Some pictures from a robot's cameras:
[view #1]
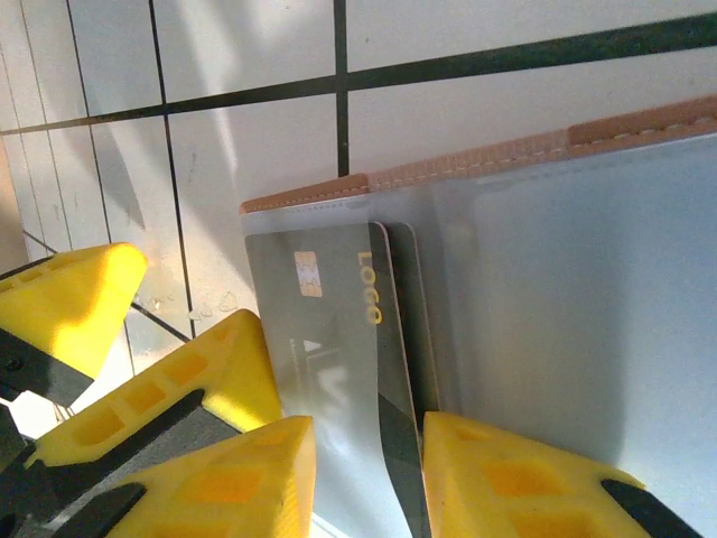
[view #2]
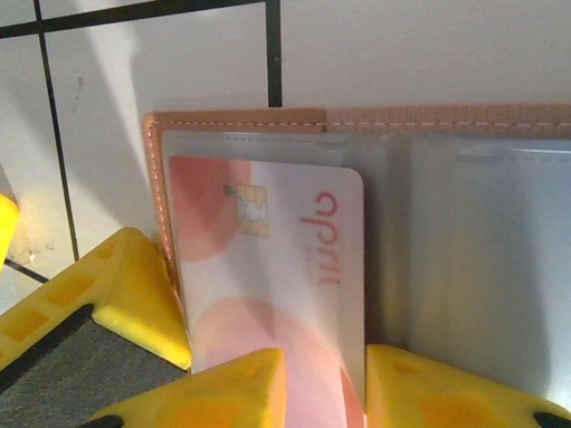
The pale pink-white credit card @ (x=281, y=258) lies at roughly 94 mm from the camera.
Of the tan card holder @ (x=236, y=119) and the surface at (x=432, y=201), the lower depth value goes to the surface at (x=432, y=201).
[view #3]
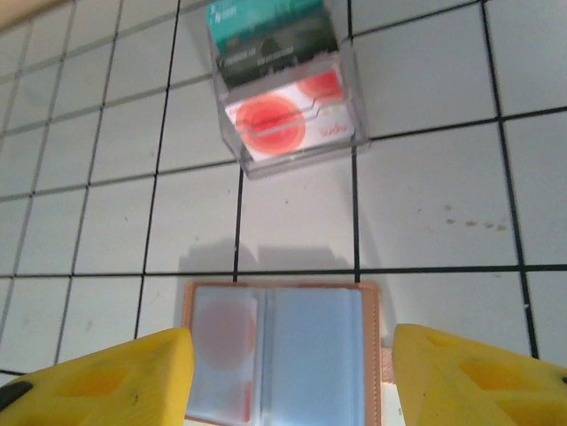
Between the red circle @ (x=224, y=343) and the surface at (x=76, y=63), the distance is 428 mm.
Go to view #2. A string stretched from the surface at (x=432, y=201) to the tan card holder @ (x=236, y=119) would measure 50 mm.
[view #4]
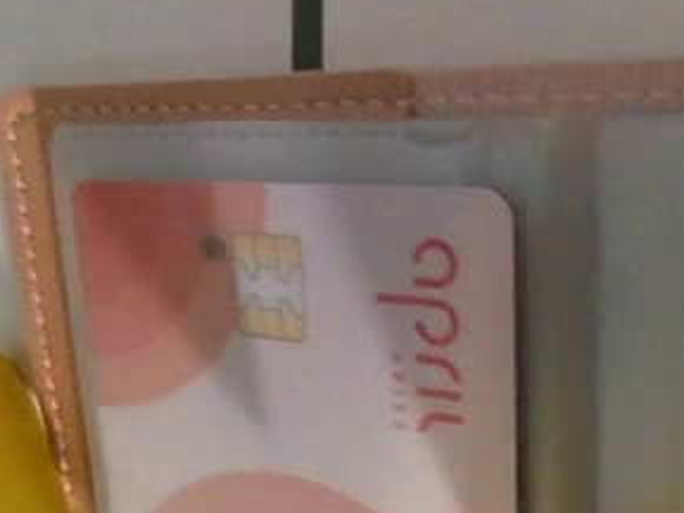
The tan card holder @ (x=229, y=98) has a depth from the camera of 103 mm.
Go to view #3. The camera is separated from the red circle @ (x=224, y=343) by 266 mm.
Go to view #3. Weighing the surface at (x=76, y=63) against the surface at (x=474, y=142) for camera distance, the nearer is the surface at (x=474, y=142).
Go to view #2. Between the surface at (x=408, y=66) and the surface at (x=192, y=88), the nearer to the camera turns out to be the surface at (x=408, y=66).
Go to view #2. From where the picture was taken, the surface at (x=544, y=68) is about 62 mm away.
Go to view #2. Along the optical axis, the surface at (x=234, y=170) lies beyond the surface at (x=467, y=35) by 29 mm.
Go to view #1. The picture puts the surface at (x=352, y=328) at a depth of 99 mm.
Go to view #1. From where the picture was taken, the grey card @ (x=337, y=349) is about 104 mm away.
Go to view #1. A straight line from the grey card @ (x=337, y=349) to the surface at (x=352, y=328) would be 8 mm long.
